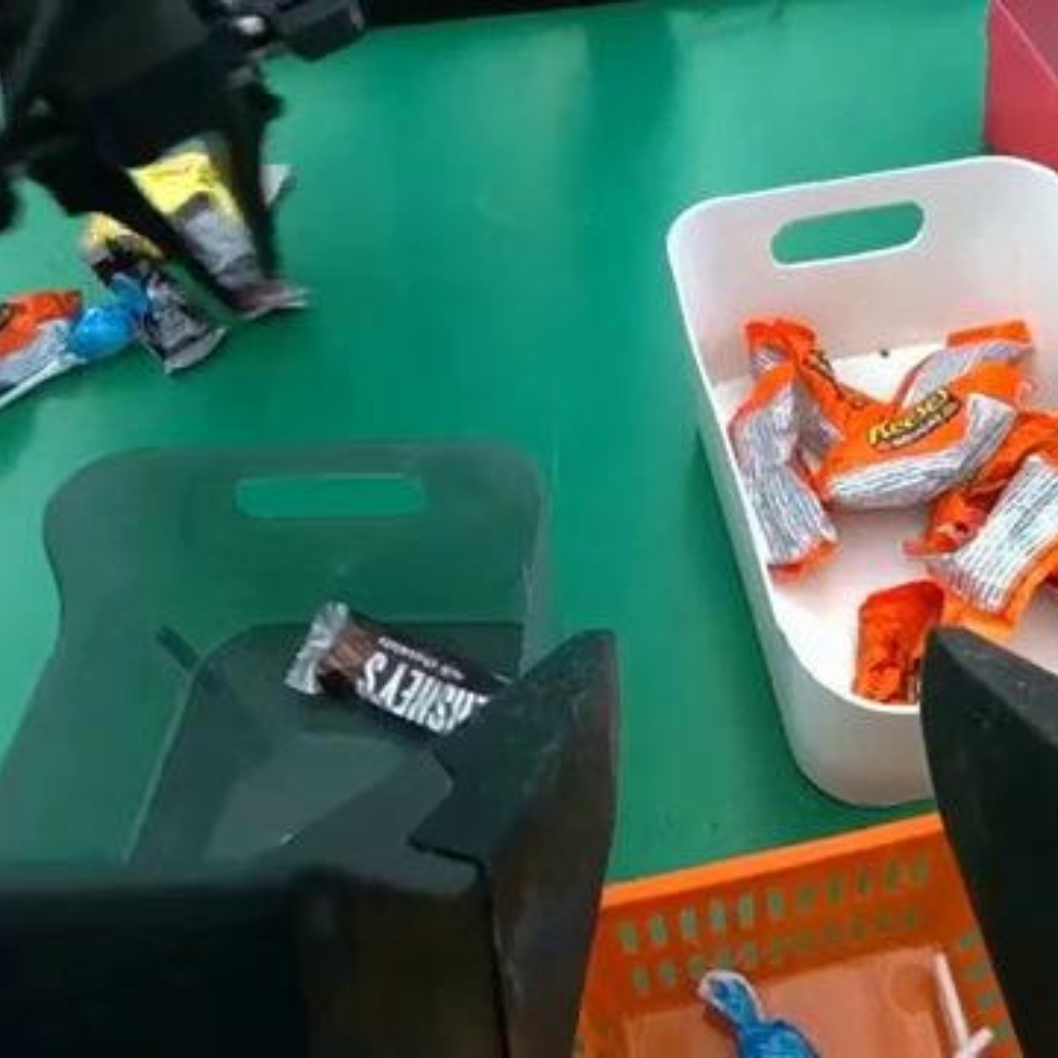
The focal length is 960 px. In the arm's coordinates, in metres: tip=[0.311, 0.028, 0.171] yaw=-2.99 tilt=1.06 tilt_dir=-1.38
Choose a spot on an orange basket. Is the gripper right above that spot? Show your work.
Orange basket: at (827, 915)
Spot straight below the gripper: (762, 1022)
Error right in the picture ≈ 0.017 m
Error up in the picture ≈ 0.020 m
Picture right, in the arm's axes = (cos(yaw), sin(yaw)) = (cos(-2.99), sin(-2.99)) = (-0.989, -0.151)
Picture up, in the arm's axes = (-sin(yaw), cos(yaw)) = (0.151, -0.989)
Move = error right × picture right + error up × picture up = 0.017 × (-0.989, -0.151) + 0.020 × (0.151, -0.989) = (-0.014, -0.022) m
New position = tip + move = (0.311, 0.028) + (-0.014, -0.022) = (0.297, 0.006) m
Distance to move = √((-0.014)² + (-0.022)²) = 0.026 m
Lined up (within 0.02 m)? 0.026 ≥ 0.02, so no
